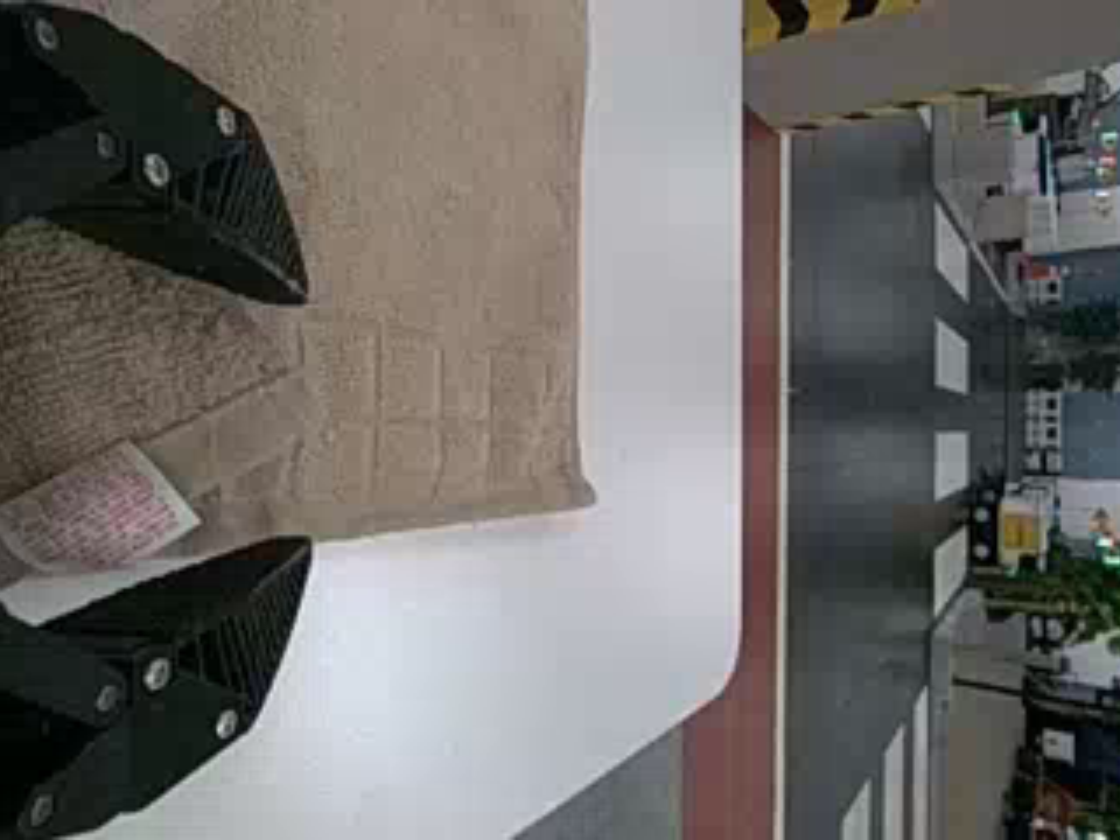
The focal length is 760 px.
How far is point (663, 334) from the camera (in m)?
0.44
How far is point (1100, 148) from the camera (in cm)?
939.6
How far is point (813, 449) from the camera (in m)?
3.40
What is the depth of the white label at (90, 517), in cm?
18.8
